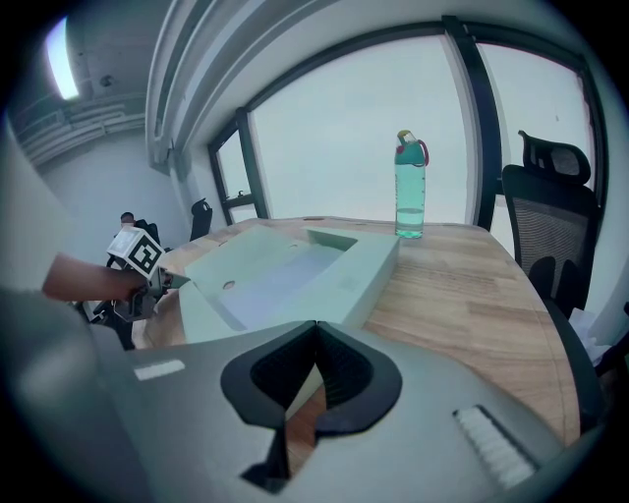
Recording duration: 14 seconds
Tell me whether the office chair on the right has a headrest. Yes, it does
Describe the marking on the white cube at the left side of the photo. A black-and-white square fiducial-style pattern
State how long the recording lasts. 14 seconds
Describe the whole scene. A wide-angle view shows a wood-grain table in a room with large, bright, dark-framed windows. A pale green box-like object and a teal water bottle are on the table, with a black mesh-backed office chair to the right. A gripper with black jaws fills the foreground, and an arm near a device with a white marker cube is at the left.
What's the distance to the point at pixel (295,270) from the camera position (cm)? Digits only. 28.4
